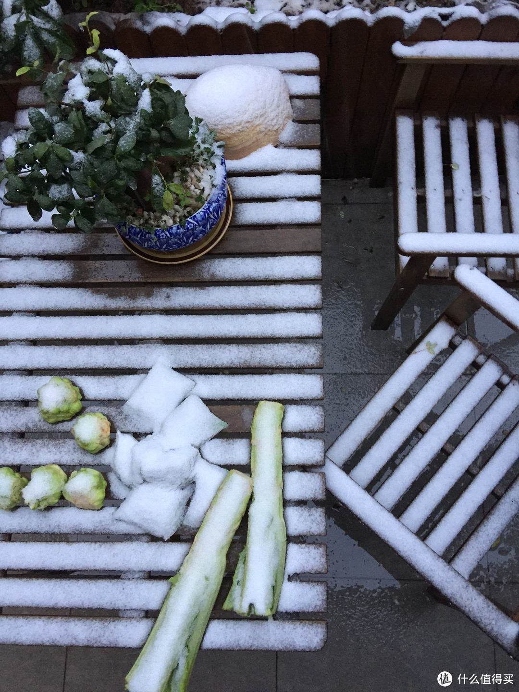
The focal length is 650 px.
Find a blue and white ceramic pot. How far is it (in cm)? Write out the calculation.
Pixel: (179, 231)
Opposite edges: (139, 245), (226, 199)
Apparent span = √((226 - 139)² + (245 - 199)²) = 98 px
Actual span ≈ 17.6 cm
Distance = focal length · actual span / apparent span = 650 · 17.6 / 98 = 116.7 cm
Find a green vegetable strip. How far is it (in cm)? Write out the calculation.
Pixel: (263, 520)
Opposite edges: (254, 613), (271, 401)
Apparent span = √((271 - 254)² + (613 - 401)²) = 213 px
Actual span ≈ 36.8 cm
Distance = focal length · actual span / apparent span = 650 · 36.8 / 213 = 112.3 cm
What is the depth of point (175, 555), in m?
1.151
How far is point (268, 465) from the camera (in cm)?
115.6
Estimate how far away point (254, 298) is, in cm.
125.5
